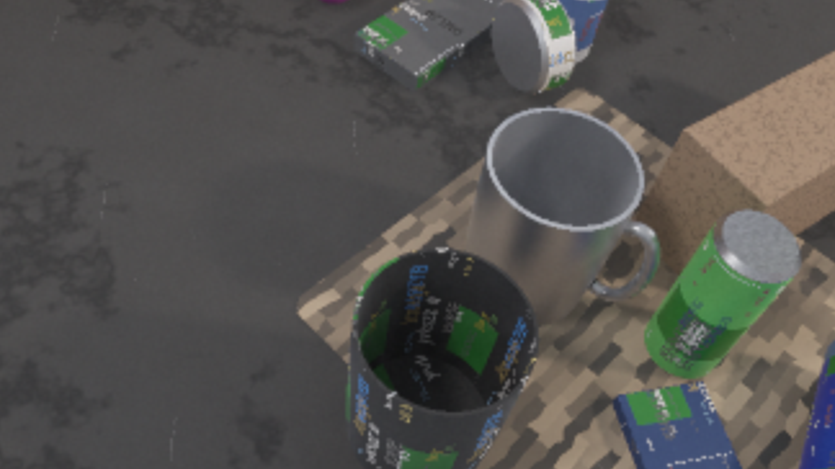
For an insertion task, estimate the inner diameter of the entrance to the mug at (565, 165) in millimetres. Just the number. 94
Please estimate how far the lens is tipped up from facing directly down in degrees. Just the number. 36
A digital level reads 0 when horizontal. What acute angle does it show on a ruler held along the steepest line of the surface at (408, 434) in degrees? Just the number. 89
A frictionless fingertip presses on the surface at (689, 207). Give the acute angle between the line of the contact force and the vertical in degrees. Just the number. 90
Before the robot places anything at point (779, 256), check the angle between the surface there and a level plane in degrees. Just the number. 1
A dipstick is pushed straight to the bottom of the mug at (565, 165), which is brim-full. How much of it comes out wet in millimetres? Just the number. 123
